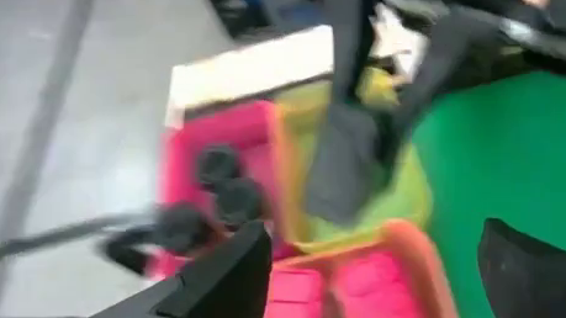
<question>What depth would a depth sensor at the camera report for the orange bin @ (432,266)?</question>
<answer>approximately 11 inches</answer>
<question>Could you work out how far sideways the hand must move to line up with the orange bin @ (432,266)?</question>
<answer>right by 2 inches</answer>
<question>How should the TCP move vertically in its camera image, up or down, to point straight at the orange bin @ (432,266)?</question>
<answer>down</answer>
